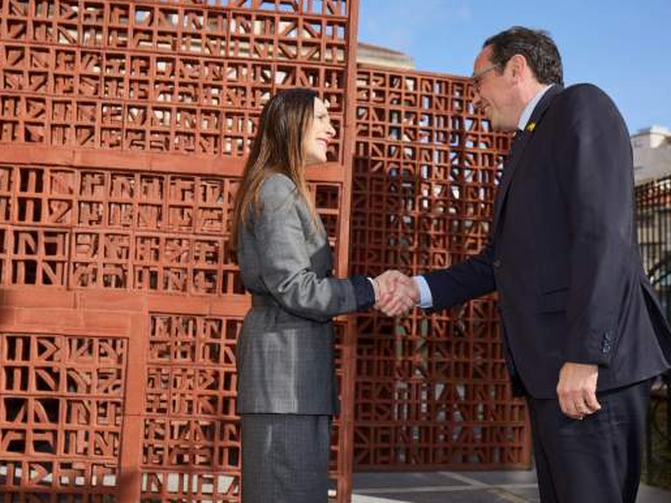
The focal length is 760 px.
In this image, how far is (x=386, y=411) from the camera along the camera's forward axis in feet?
21.8

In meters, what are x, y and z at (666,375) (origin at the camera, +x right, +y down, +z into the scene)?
(3.40, 1.28, 7.91)

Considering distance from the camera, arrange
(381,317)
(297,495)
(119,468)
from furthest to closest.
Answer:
1. (381,317)
2. (119,468)
3. (297,495)

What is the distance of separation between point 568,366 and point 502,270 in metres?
0.46

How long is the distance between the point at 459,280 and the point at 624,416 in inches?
44.2

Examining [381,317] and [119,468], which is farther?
[381,317]

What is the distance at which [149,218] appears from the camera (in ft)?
12.9

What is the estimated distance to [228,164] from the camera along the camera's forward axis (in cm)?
388

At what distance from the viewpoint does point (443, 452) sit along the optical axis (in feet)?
22.3

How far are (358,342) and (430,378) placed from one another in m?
0.71

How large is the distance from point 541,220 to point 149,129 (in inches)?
89.7

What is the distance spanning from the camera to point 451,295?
3250 mm

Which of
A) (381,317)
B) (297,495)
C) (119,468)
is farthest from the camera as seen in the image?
(381,317)

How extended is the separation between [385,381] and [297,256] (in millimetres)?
4327

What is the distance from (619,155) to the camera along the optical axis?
7.31 feet

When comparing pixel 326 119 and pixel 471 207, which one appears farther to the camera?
pixel 471 207

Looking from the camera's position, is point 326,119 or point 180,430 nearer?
point 326,119

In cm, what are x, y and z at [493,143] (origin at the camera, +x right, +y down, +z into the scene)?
(146, -100, 708)

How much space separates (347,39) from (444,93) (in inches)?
123

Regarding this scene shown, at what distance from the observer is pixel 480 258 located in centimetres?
327

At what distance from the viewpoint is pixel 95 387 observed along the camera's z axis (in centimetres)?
380

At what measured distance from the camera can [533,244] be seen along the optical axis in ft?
7.79

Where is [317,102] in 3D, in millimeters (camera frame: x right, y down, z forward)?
(-65, -531, 2703)
